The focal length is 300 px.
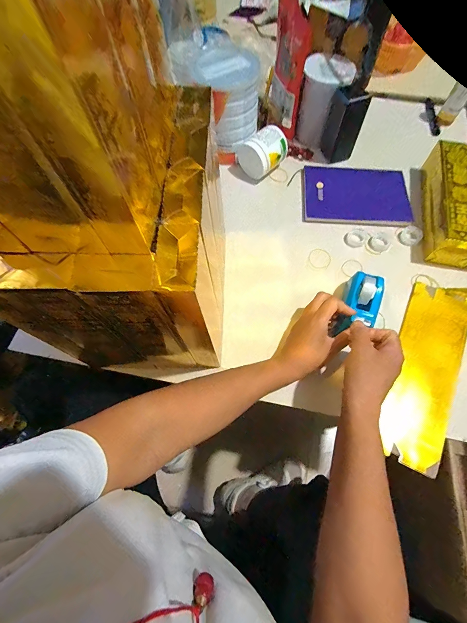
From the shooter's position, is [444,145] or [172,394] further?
[444,145]

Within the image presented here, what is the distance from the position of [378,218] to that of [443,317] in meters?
0.230

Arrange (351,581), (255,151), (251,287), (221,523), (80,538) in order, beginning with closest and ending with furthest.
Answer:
(80,538) → (351,581) → (251,287) → (255,151) → (221,523)

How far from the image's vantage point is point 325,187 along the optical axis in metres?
0.624

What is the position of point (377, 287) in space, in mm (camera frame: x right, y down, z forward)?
(229, -36, 462)

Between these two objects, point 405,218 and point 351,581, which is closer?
point 351,581

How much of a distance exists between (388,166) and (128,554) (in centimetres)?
78.0

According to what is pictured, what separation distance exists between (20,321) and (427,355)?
56.1cm

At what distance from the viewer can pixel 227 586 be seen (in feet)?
0.765

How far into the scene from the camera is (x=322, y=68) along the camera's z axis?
1.956 feet

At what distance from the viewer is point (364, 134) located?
0.687 m

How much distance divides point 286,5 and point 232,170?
0.288 m

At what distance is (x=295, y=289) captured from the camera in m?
0.543

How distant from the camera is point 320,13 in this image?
0.604 metres

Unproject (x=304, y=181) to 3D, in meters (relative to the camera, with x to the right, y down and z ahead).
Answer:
(0.152, -0.273, 0.637)

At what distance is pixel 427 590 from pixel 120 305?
0.698 meters

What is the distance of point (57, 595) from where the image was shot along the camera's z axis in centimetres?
14.9

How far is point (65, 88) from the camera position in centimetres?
34.5

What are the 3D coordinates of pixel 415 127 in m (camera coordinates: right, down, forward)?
(0.436, -0.437, 0.709)

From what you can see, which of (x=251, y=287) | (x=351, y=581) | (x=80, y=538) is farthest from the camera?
(x=251, y=287)

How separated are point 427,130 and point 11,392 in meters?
1.318

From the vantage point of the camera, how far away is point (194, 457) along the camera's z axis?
2.935 ft

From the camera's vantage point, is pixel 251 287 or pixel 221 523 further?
pixel 221 523
